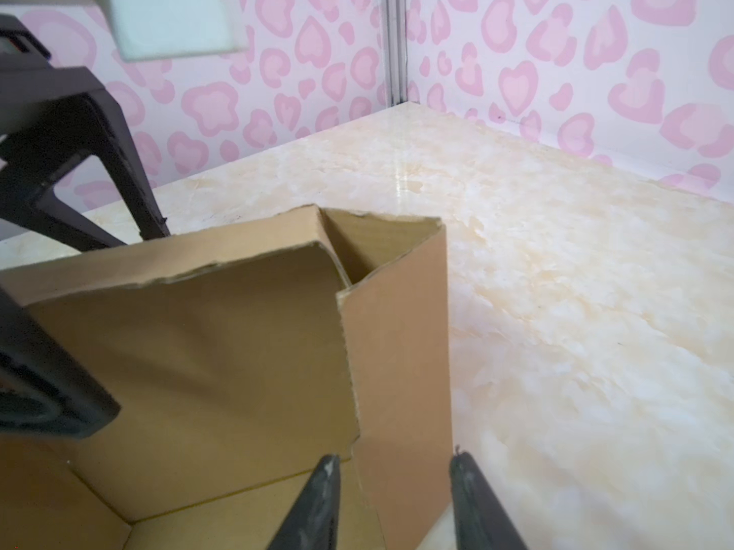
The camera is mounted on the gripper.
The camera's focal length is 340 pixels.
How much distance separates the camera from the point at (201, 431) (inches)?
6.4 inches
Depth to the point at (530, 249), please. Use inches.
13.1 inches
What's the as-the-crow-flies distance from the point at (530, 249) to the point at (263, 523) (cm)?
30.5 centimetres
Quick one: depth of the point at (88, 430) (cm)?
11.1 centimetres
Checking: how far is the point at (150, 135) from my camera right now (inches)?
22.6 inches
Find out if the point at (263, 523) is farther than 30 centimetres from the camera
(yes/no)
no
